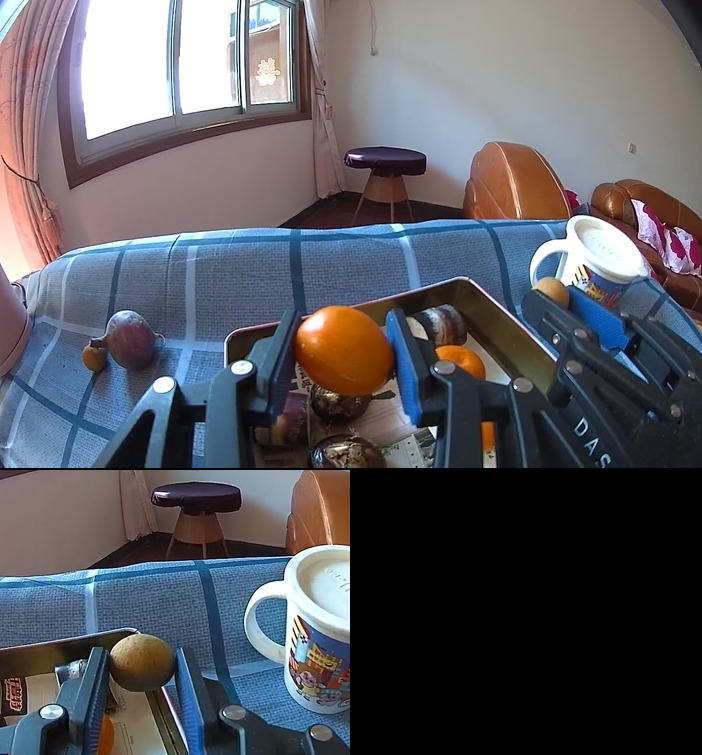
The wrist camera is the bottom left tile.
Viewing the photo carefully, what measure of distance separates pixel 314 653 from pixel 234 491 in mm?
1816

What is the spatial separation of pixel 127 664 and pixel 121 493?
2.265 metres

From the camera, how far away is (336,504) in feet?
2.953

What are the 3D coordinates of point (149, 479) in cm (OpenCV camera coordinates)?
(-19.7, -111.9, 229.3)

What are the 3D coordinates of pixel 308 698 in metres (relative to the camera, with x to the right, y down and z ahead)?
(0.099, 0.065, 0.195)

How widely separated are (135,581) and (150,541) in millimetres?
2241

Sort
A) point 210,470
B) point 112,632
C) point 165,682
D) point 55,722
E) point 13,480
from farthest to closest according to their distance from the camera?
point 210,470 → point 13,480 → point 112,632 → point 165,682 → point 55,722

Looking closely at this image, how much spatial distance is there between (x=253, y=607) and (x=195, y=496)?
1.615 metres

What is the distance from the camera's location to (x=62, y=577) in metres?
0.271

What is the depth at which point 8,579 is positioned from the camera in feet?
0.864

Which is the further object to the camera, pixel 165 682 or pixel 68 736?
pixel 165 682

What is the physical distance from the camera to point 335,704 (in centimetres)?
18.4

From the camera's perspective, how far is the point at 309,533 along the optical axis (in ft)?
3.879

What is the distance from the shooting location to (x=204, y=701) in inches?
3.49

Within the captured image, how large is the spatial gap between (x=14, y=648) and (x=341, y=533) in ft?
3.221

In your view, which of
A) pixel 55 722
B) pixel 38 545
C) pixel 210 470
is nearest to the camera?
pixel 55 722

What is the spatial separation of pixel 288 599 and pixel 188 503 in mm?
1662

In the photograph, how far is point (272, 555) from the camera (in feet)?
7.137

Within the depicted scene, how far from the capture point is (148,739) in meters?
0.186

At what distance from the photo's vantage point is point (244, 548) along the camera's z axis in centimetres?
225.5

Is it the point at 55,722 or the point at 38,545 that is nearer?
the point at 55,722

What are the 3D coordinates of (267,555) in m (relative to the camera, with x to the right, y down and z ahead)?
(0.725, -0.427, 2.179)

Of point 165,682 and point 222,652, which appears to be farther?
point 222,652
